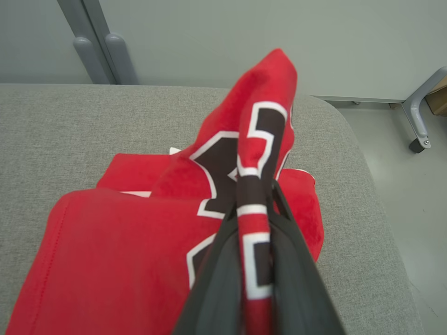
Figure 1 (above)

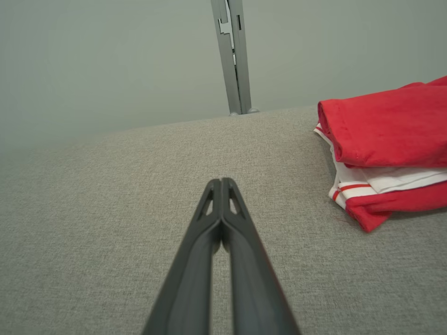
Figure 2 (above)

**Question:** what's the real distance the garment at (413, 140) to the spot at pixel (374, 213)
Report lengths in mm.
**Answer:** 67 mm

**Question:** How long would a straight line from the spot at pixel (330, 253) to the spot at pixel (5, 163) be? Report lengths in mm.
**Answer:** The distance is about 552 mm.

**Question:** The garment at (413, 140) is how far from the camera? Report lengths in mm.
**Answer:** The depth is 187 mm.

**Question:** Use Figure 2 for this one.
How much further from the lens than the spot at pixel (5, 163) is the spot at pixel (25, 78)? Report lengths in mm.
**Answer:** Around 151 mm, I think.

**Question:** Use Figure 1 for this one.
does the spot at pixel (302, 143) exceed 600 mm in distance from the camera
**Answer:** no

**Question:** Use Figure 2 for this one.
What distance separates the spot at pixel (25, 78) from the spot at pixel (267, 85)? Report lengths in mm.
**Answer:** Roughly 619 mm in a straight line.

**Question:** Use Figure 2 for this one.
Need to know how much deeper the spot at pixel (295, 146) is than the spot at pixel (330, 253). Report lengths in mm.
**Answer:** The spot at pixel (295, 146) is 113 mm farther back.

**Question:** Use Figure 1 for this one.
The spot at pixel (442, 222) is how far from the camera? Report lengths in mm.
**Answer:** Looks like 525 mm.

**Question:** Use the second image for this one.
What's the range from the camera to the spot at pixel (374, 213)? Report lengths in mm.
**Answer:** The depth is 190 mm.

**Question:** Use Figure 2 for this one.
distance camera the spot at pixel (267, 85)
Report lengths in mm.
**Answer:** Depth: 528 mm.

